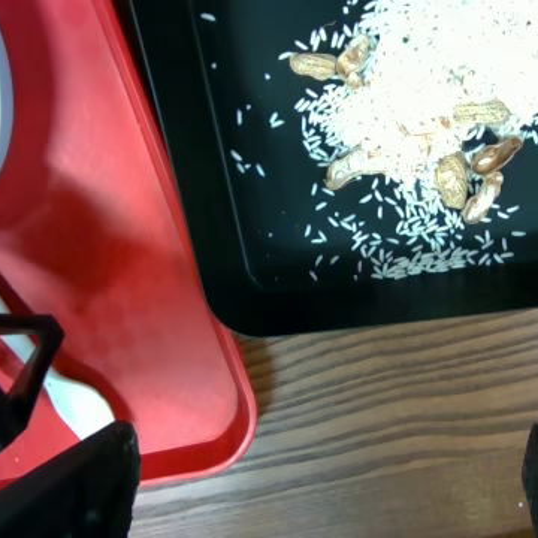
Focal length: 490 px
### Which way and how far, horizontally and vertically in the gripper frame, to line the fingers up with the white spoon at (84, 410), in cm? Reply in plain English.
To center the white spoon at (84, 410) on the tool axis, the gripper moves 15.0 cm left and 12.8 cm down.

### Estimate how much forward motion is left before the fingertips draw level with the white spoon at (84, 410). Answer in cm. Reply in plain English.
The gripper's remaining advance to be level with the white spoon at (84, 410) is 15.7 cm.

